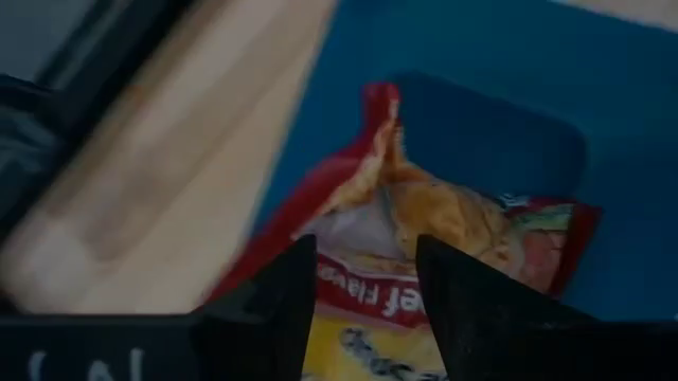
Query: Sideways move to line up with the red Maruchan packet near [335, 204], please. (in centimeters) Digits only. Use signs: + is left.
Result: 1.2
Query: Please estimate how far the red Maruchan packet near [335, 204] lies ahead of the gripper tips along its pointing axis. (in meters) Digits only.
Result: 0.008
